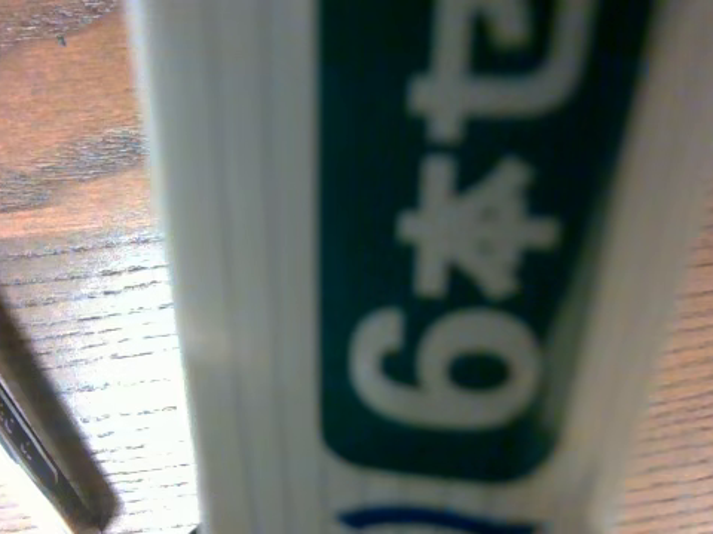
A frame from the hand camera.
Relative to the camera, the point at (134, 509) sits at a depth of 4.7 inches.
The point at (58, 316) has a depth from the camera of 4.0 inches.
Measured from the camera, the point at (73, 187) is 3.6 inches away.
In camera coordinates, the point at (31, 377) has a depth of 4.2 inches.
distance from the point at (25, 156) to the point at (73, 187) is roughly 0.4 inches
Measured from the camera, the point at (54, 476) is 4.4 inches away.
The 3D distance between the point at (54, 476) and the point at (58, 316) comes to 1.6 inches.
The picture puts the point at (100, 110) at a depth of 3.4 inches.
